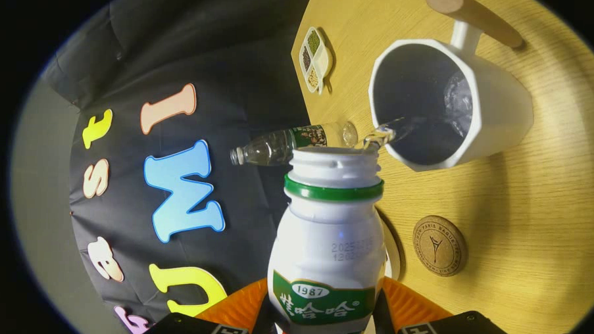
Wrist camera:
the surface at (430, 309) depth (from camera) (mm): 69
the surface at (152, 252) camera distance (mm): 604
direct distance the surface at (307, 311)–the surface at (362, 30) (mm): 386
